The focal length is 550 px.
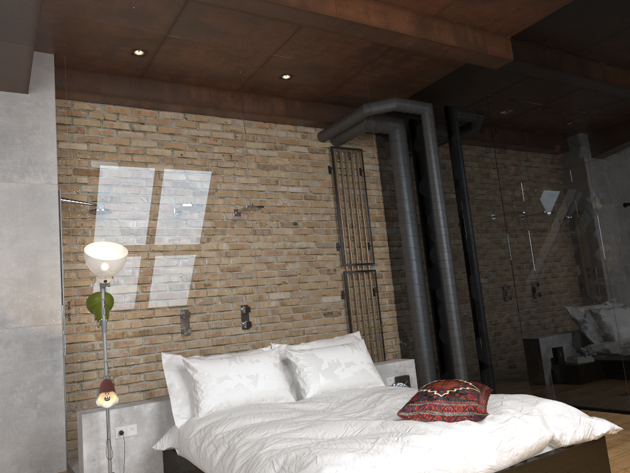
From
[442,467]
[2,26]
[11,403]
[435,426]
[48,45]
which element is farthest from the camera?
[48,45]

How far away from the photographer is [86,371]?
3749mm

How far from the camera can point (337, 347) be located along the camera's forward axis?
424 cm

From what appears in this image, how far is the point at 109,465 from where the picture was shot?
3392 millimetres

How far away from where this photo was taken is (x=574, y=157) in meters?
4.58

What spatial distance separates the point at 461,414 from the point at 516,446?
0.28m

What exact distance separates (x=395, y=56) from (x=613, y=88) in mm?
1943

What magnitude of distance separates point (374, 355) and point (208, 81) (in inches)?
112

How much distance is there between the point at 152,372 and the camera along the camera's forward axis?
3.97 m

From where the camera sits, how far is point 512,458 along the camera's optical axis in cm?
253

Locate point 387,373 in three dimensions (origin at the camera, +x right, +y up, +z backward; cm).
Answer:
(64, -120, -479)

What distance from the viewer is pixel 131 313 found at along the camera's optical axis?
397 cm

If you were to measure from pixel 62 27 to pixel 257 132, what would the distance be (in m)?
1.71

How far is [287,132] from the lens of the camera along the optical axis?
4.93 m

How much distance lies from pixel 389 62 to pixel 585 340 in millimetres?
3109

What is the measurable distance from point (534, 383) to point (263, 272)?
2.65 m

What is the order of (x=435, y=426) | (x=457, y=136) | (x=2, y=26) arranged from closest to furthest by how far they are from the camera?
(x=435, y=426), (x=2, y=26), (x=457, y=136)

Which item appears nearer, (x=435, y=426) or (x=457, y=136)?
(x=435, y=426)

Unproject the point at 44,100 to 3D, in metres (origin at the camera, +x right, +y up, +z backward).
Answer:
(-2.23, 1.13, -4.51)

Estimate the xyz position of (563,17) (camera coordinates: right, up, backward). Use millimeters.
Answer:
(2123, 1866, -4654)

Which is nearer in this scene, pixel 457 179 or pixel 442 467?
pixel 442 467

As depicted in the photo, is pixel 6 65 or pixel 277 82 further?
pixel 277 82

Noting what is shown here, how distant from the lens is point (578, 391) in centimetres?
457
